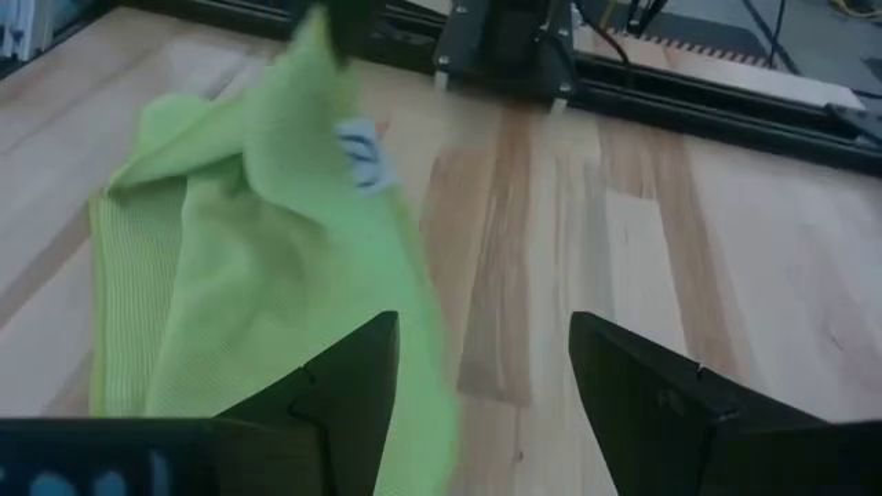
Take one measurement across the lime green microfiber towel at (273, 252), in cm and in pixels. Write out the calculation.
Physical size ≈ 18.2 cm
Edge pixels: (96, 254), (421, 251)
Size in the image = √((421 - 96)² + (254 - 251)²) = 325 px
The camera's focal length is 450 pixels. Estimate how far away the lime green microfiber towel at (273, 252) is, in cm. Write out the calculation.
Depth = focal length · physical size / size in the image = 450 · 18.2 / 325 = 25.2 cm
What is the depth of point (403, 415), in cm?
21.3
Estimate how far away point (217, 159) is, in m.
0.258
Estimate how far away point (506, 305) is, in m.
0.264
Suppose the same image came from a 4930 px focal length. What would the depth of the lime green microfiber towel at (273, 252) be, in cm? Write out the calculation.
Depth = focal length · physical size / size in the image = 4930 · 18.2 / 325 = 276.1 cm
